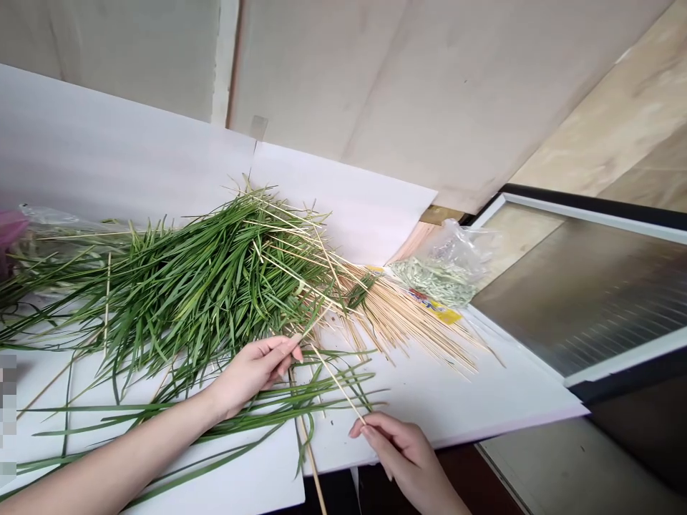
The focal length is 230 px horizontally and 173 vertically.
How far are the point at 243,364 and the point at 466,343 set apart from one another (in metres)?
0.52

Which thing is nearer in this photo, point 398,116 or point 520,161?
point 398,116

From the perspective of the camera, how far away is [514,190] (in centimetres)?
70.5

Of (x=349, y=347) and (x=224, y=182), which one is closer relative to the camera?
(x=349, y=347)

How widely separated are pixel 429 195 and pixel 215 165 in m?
0.57

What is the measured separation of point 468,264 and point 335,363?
0.51m

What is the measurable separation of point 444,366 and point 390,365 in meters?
0.12

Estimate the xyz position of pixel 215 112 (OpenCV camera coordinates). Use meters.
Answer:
(-0.254, -0.381, 0.429)

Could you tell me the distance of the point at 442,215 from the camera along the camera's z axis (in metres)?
0.87

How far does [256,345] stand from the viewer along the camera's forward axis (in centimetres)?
27.0

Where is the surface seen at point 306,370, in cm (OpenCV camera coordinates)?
(-5.8, 23.3, 34.3)

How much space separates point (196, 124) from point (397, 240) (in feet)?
2.16

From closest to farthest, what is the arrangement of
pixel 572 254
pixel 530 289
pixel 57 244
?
pixel 57 244
pixel 572 254
pixel 530 289

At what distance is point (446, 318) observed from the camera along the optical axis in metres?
0.64

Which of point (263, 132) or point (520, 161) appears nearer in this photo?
point (263, 132)

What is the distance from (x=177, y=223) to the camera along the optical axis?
1.513 ft

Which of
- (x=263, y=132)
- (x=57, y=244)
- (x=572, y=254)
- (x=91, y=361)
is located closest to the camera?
(x=91, y=361)

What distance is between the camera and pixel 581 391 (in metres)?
0.54

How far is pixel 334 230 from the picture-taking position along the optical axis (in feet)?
2.30

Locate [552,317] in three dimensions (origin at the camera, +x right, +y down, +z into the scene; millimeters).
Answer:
(685, 268, 860)

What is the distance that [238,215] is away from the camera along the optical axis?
413 millimetres

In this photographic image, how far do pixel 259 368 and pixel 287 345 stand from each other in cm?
5.2

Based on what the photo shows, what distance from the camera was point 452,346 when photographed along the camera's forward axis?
53.4 centimetres
